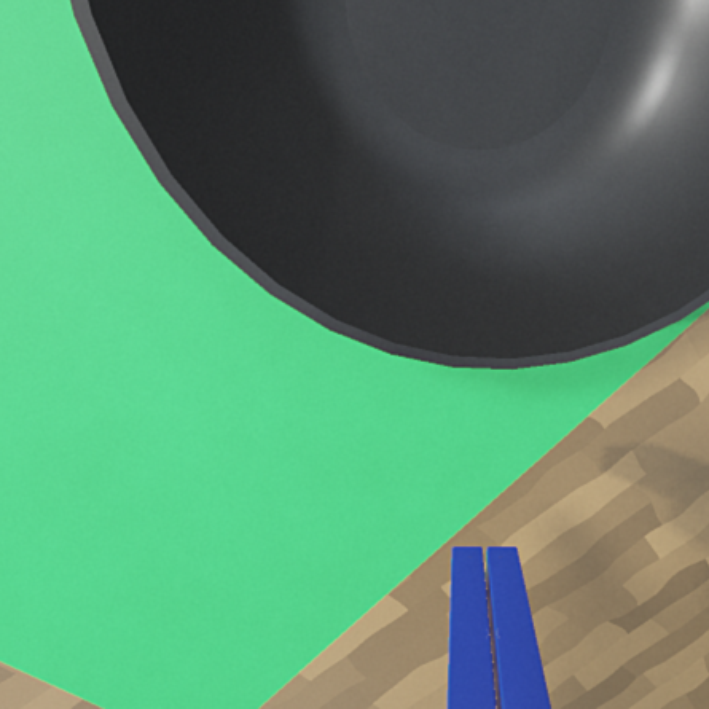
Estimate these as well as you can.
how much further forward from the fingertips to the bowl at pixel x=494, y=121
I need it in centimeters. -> 7.9
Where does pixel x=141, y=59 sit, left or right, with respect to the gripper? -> left
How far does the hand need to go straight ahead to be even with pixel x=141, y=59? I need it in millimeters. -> 26
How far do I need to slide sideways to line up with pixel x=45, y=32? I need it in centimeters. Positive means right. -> -11.0
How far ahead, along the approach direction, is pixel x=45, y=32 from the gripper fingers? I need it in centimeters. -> 6.4
